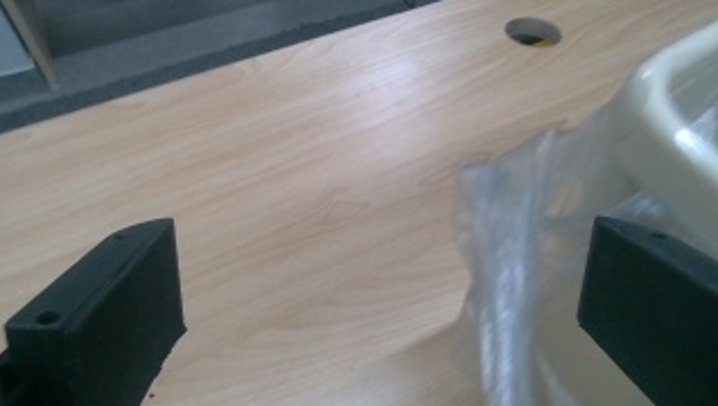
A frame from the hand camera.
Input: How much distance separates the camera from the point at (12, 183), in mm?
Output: 314 mm
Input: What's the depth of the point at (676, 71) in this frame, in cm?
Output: 14.9 cm
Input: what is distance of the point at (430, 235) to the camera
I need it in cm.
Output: 30.0 cm
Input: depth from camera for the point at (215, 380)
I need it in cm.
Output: 23.8 cm
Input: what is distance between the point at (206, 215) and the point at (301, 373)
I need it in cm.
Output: 12.0 cm
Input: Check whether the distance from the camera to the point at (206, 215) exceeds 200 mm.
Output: Yes
